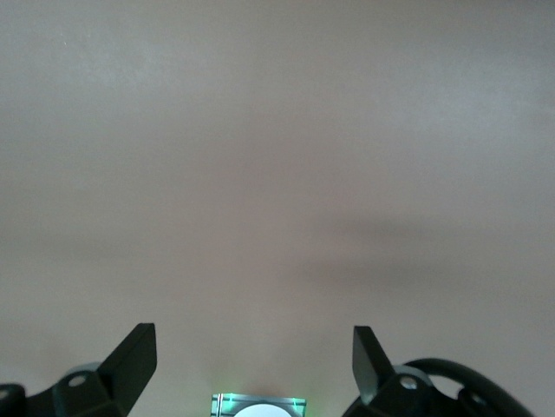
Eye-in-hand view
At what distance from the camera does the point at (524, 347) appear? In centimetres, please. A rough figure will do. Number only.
69

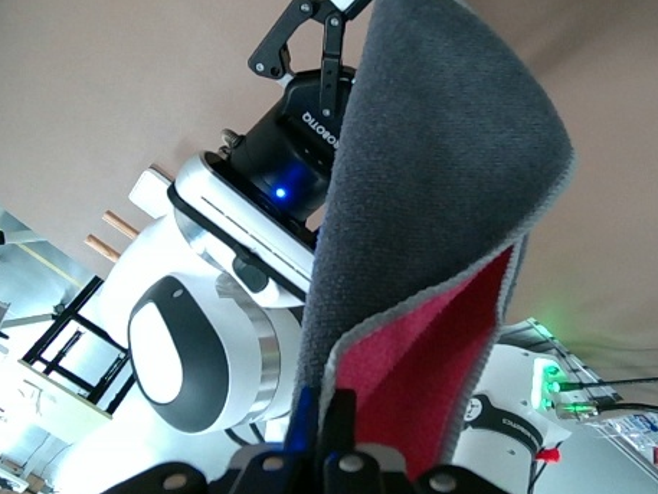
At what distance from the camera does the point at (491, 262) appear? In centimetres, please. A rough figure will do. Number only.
19

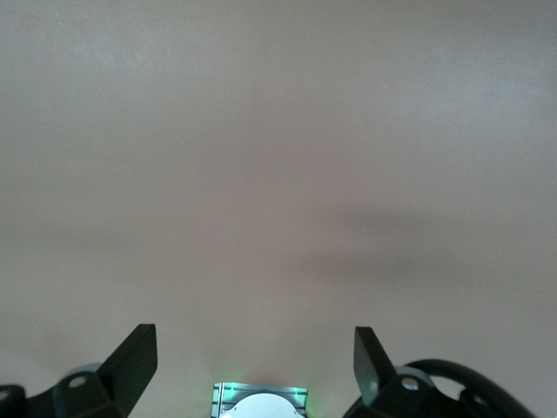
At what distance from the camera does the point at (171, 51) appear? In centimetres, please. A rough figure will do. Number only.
52

